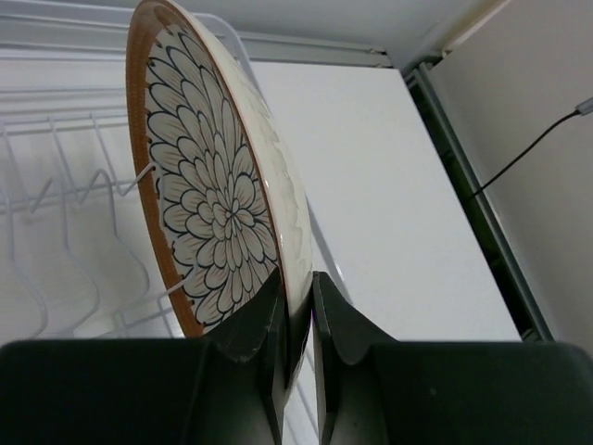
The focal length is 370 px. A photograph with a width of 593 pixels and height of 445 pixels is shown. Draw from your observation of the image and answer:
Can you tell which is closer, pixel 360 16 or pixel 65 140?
pixel 65 140

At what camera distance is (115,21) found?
35.8 centimetres

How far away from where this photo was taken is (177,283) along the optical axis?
245 millimetres

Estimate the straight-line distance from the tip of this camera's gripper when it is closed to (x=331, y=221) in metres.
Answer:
0.275

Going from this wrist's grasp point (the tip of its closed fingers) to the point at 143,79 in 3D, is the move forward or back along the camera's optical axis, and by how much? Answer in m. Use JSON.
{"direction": "forward", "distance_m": 0.043}

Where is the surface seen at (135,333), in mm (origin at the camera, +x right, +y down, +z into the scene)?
(-129, 82, 280)

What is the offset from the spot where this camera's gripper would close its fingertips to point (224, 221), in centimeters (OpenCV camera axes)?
(-4.1, -2.5, 5.2)

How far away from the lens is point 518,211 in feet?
2.306

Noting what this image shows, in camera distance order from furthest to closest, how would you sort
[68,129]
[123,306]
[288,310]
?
[68,129]
[123,306]
[288,310]

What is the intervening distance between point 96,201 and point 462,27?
0.725 meters

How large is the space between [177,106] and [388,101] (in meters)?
0.438

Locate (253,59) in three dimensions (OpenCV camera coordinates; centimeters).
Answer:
(-6.2, -20.6, 44.8)

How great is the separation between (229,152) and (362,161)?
1.099ft

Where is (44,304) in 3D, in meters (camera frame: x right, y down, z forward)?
(-0.182, 0.054, 0.253)

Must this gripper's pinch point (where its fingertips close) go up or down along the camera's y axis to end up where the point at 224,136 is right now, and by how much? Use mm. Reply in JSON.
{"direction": "up", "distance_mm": 63}

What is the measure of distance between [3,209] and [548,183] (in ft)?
2.538

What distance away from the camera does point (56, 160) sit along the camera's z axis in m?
0.289

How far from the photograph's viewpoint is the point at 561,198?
643mm

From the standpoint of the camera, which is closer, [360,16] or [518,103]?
[360,16]

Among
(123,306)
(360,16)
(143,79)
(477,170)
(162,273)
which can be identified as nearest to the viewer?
(143,79)

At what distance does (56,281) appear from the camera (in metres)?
0.263

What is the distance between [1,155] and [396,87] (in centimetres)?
51.7

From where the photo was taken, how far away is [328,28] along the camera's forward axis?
1.806 feet

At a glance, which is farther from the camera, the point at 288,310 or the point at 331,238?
the point at 331,238

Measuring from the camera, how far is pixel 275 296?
0.111m

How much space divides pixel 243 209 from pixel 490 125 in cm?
68.8

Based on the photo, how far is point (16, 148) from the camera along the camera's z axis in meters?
0.277
